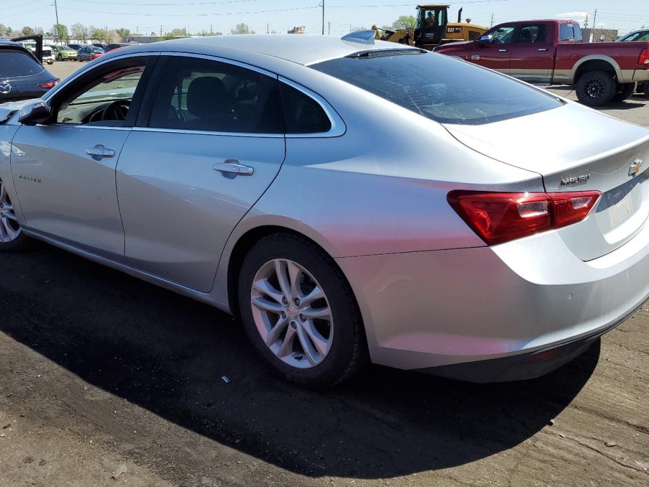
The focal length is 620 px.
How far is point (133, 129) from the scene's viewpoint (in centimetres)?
371

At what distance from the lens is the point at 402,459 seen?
2.64 metres

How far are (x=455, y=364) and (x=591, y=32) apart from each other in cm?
5058

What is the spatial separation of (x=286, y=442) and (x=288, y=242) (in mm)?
888

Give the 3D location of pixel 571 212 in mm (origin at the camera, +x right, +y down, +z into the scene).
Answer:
(986, -125, 2481)

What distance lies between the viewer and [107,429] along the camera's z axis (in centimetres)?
288

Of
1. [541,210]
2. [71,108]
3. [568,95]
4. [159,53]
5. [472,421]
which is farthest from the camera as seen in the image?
[568,95]

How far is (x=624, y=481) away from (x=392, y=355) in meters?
1.02

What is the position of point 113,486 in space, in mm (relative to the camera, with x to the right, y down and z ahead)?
(-840, 963, 2526)

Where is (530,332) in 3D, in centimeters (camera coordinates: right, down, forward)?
(80, 35, 243)

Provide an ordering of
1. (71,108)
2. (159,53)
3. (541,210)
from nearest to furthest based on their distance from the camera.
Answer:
(541,210) → (159,53) → (71,108)

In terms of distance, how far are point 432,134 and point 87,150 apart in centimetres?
233

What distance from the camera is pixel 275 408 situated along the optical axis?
3.01 metres

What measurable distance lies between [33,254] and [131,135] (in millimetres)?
2000

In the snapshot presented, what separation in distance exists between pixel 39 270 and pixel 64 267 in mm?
179

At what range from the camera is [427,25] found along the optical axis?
27.1 metres

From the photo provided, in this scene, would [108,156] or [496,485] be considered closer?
[496,485]

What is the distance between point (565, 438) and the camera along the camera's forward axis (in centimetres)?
272

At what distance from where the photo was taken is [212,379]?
3.28 m

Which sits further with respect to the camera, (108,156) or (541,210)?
(108,156)

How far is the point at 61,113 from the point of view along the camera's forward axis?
14.4 ft

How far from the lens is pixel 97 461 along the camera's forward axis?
2674 mm
